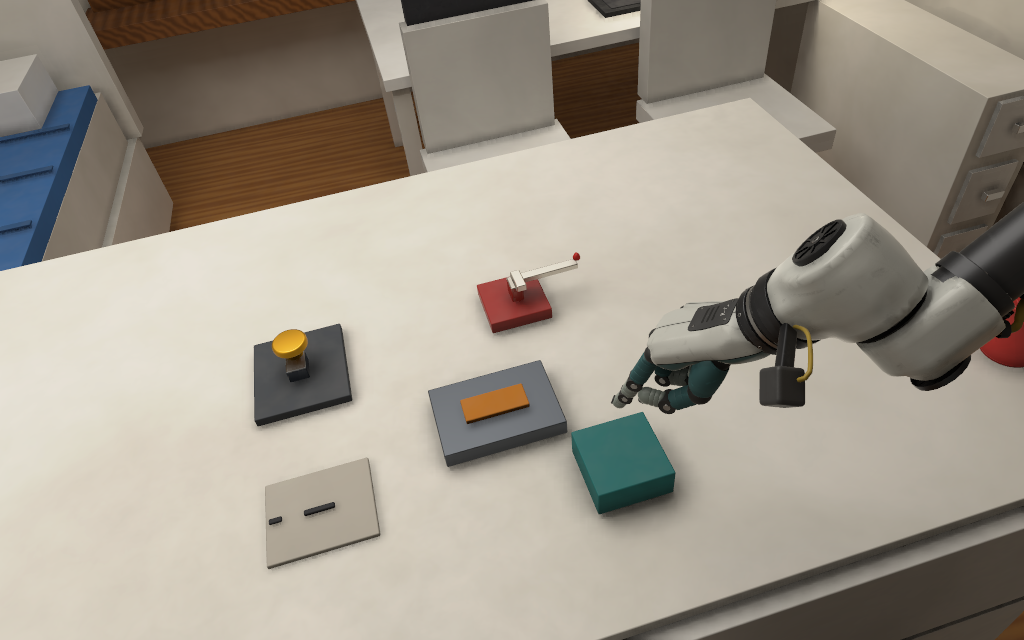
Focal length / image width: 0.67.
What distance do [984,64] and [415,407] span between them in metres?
2.016

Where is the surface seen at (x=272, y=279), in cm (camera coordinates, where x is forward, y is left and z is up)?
(124.7, 43.0, 7.3)

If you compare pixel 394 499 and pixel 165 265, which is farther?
pixel 165 265

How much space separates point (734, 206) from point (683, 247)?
0.154 metres

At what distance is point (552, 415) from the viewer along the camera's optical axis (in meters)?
0.940

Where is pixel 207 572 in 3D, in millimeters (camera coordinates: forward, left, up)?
(851, 373, -310)

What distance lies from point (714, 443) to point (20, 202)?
6.805ft

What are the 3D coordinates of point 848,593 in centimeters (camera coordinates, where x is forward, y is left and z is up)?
(79.7, -38.6, -31.4)

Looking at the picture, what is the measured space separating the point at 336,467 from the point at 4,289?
84.1 cm

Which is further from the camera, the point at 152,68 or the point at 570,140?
the point at 152,68

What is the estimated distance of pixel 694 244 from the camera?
1.207 metres

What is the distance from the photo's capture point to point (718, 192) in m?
1.308

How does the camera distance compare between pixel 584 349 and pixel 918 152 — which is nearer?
pixel 584 349

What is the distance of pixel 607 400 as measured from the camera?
982 millimetres

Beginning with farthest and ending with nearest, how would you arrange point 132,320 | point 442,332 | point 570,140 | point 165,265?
point 570,140
point 165,265
point 132,320
point 442,332

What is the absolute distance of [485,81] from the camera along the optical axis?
7.105 ft

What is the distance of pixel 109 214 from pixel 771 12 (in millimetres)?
2354

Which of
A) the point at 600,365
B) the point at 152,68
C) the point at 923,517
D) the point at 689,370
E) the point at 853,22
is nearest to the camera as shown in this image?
the point at 689,370

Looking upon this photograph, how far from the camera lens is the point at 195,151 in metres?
3.575

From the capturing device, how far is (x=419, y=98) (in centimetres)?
214.4

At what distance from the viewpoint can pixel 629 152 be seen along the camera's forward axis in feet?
4.710

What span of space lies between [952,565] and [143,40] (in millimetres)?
3391

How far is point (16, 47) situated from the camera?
98.81 inches
